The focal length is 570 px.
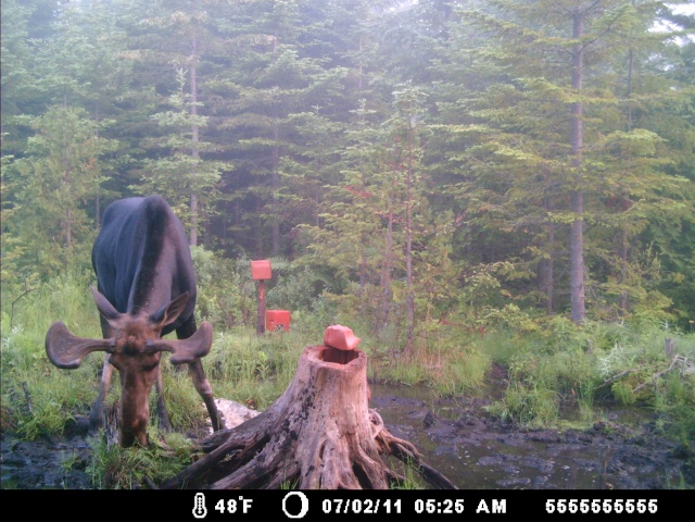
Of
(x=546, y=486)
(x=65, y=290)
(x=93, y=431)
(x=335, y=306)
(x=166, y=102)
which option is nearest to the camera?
(x=546, y=486)

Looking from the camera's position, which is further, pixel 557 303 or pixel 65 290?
pixel 557 303

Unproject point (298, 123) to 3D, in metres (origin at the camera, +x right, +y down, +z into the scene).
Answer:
(-1.40, -3.90, 16.06)

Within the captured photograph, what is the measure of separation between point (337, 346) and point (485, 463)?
1852 mm

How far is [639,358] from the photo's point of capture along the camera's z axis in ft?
24.4

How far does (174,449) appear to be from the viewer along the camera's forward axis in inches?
170

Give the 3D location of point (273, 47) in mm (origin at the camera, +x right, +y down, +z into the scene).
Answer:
(-2148, -6163, 16359)

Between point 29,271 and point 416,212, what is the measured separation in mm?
6366

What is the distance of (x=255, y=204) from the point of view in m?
16.7

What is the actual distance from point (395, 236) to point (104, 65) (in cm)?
629

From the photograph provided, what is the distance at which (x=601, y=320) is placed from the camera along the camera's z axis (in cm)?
1005

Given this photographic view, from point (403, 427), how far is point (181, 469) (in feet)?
8.01

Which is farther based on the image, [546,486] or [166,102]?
[166,102]

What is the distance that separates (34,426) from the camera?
16.5 feet

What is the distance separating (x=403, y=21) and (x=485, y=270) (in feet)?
32.8

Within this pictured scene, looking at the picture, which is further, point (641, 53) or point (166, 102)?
point (166, 102)

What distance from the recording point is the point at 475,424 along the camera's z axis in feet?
19.9

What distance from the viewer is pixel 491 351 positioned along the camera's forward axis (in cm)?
923

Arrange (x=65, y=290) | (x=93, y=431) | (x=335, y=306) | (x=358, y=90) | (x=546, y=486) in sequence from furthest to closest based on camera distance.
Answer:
1. (x=358, y=90)
2. (x=335, y=306)
3. (x=65, y=290)
4. (x=93, y=431)
5. (x=546, y=486)

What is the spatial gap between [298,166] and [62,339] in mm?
11126

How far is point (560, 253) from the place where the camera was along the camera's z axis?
10.3m

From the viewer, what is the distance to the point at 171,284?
4605mm

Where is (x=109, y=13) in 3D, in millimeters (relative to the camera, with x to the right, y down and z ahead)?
(-4915, -5094, 11680)
